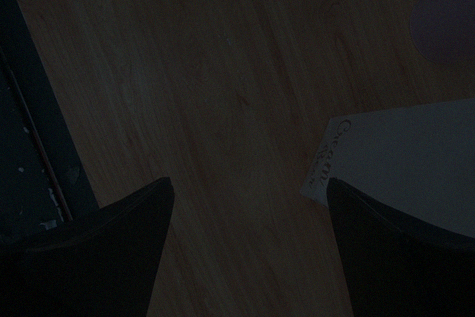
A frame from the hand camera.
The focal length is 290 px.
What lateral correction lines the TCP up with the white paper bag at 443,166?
Right by 0.125 metres.

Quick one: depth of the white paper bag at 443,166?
0.189 metres.

